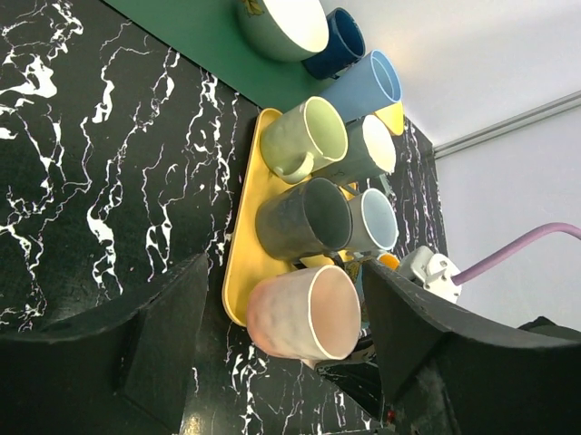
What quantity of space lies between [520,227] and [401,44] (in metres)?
0.508

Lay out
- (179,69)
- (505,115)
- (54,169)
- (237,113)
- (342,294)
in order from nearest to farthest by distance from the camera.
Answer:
1. (54,169)
2. (342,294)
3. (179,69)
4. (237,113)
5. (505,115)

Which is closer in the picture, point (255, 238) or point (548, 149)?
point (255, 238)

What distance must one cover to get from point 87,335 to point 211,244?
0.326m

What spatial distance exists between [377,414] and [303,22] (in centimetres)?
54.2

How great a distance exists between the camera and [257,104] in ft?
1.643

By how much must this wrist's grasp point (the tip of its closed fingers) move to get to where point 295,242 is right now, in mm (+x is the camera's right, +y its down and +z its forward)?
(6, 5, 253)

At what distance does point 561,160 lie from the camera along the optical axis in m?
0.822

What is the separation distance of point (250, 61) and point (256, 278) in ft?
1.038

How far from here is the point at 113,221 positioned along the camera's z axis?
318 mm

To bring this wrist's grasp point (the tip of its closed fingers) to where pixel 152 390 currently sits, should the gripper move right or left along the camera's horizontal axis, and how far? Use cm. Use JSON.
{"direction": "left", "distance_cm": 3.3}

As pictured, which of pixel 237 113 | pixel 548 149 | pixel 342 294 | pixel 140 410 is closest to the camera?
pixel 140 410

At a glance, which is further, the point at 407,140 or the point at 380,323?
the point at 407,140

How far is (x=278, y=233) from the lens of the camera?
41.1 centimetres

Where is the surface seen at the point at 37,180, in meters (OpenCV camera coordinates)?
(-0.205, -0.032, 0.283)

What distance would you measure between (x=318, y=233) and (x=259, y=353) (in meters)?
0.163

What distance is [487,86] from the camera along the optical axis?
83.3 cm

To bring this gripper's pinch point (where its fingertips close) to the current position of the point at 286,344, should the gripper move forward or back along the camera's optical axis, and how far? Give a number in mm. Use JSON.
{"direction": "forward", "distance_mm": 175}

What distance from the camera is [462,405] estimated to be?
0.066 meters

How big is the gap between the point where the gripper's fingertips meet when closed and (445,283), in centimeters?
16.2

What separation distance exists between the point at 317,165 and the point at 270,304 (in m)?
0.193

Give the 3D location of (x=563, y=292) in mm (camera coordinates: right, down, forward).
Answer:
(573, 151, 738)

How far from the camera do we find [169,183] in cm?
36.9

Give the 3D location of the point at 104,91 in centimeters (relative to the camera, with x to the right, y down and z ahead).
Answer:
(-18.3, -12.6, 34.3)

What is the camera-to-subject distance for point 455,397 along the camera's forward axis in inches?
2.66

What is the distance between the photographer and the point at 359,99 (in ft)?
1.771
